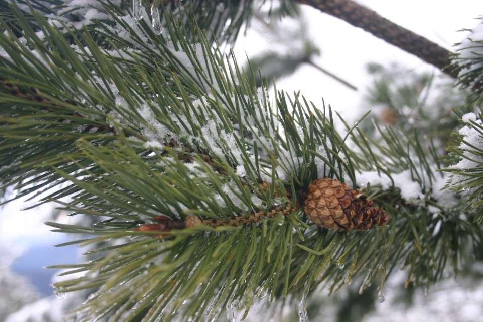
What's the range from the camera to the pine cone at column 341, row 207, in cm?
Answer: 36.5 centimetres
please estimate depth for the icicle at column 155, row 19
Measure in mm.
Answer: 378 millimetres
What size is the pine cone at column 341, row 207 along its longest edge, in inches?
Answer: 2.2 inches
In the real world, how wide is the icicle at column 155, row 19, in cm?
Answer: 0.6 centimetres
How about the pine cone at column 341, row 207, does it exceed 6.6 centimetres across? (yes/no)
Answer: no
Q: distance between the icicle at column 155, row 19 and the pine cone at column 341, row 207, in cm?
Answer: 17.5 centimetres
